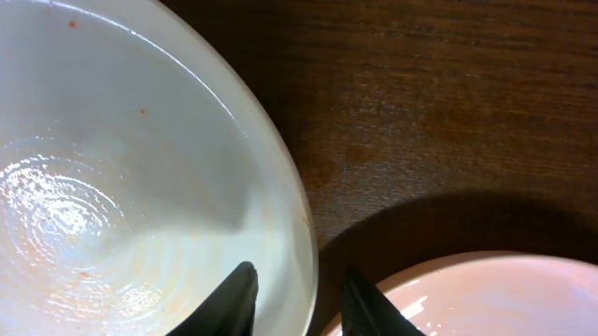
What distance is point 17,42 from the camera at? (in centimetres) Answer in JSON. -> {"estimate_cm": 11.0}
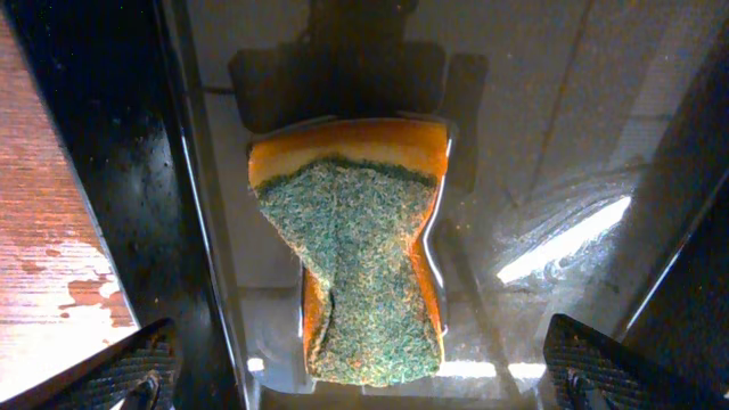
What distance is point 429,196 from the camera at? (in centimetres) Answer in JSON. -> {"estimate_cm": 10.9}
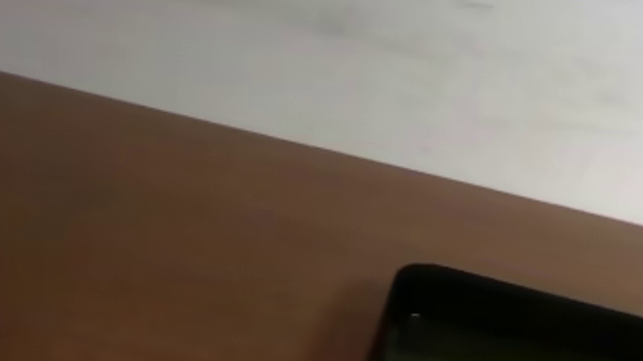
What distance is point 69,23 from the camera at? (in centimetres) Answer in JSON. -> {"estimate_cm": 66.4}
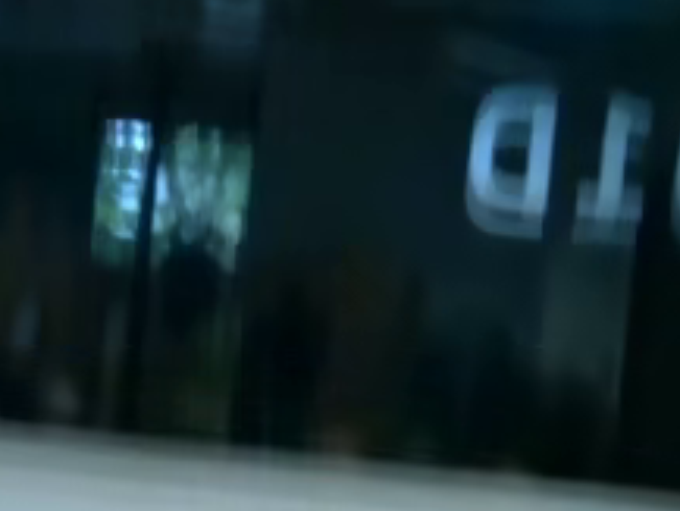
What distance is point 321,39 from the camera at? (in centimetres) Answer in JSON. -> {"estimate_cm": 85.8}
